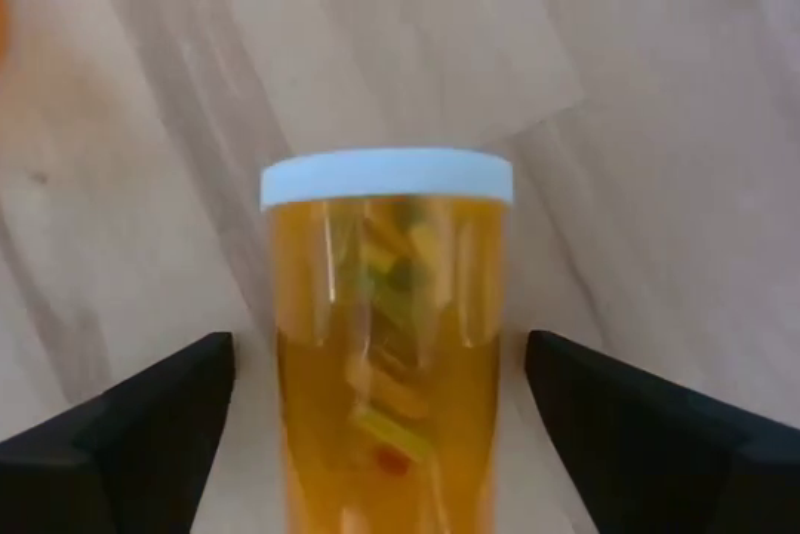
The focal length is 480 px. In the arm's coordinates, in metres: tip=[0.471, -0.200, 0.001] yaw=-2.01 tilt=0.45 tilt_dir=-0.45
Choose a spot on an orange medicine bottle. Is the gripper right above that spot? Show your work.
Orange medicine bottle: at (385, 377)
Going straight down, the gripper lands at: (382, 355)
Offset right in the image ≈ -0.001 m
Offset up in the image ≈ -0.002 m
Image right, in the arm's axes = (cos(yaw), sin(yaw)) = (cos(-2.01), sin(-2.01)) = (-0.425, -0.905)
Image up, in the arm's axes = (-sin(yaw), cos(yaw)) = (0.905, -0.425)
Move = offset right × image right + offset up × image up = -0.001 × (-0.425, -0.905) + (-0.002) × (0.905, -0.425) = (-0.001, 0.002) m
Target = tip + move = (0.471, -0.200) + (-0.001, 0.002) = (0.470, -0.198) m
Length of the move = √((-0.001)² + 0.002²) = 0.002 m
Lined up (within 0.02 m)? 0.002 < 0.02, so yes
